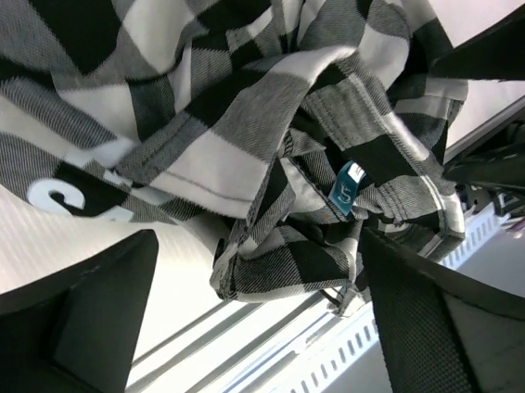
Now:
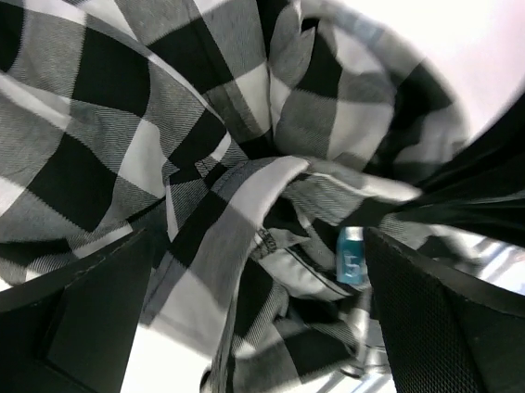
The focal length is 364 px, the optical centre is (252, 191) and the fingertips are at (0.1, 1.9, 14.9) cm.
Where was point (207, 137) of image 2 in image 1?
[248, 4]
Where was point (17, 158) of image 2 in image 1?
out of view
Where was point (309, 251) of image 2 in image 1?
[313, 168]
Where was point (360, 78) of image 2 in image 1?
[388, 7]
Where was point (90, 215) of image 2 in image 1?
[89, 51]
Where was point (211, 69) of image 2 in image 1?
out of view
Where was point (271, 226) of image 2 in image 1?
[293, 125]
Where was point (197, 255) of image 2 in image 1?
[224, 115]
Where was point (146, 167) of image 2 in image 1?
[151, 31]
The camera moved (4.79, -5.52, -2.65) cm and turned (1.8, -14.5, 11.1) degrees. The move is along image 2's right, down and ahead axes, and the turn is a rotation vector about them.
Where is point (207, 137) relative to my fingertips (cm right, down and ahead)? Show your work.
In image 1: (248, 4)
Lens distortion: small
Corrected for the turn = (248, 4) rotated by (-1.8, 14.5, -11.1) degrees = (305, 11)
Parallax in y = 11 - 137 = -126 px
Pixels from centre = 11 - 191 = -180 px
Depth = (focal length * move down - pixels from centre * move ahead) / parallax = (364 * (-5.52) - (-180) * (-2.65)) / (-126) = (-2009.28 - 477) / (-126) = -2486.28 / (-126) = 19.7 cm
Right of the camera = (x - centre x) * depth / focal length = (207 - 252) * 19.7 / 364 = -2.4 cm
Down from the camera = (y - centre y) * depth / focal length = (137 - 191) * 19.7 / 364 = -2.9 cm
Offset = (right, down, depth) - fingertips = (-2.4, -2.9, 19.7) - (0.1, 1.9, 14.9) = (-2.5, -4.8, 4.8) cm
Between the fingers? no
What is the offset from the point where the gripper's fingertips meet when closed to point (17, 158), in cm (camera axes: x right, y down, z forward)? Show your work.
In image 1: out of view, so can't triangulate
Depth by eye ~ 17.5 cm
Right of the camera ~ -11.5 cm
Down from the camera ~ -1.6 cm
Offset = (right, down, depth) - fingertips = (-11.5, -1.6, 17.5) - (0.1, 1.9, 14.9) = (-11.6, -3.5, 2.6) cm
Between the fingers? no
